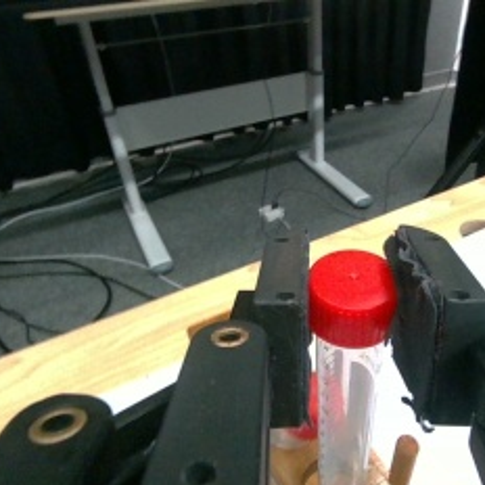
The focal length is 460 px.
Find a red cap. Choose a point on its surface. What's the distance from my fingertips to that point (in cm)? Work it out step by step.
Where the fingertips would meet: at (348, 281), depth ≈ 11.4 cm
Red cap: at (350, 276), depth ≈ 8.9 cm
Ahead = object depth − fingertip depth = 8.9 − 11.4 = -2.5 cm
Right of the fingertips ≈ -0.2 cm
Down from the fingertips ≈ -0.3 cm
Straight-line distance = √(ahead² + right² + down²) = √((-2.5)² + (-0.2)² + (-0.3)²) = 2.5 cm
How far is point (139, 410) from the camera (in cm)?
6.9
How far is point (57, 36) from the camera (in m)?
1.680
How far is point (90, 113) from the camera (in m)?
1.867
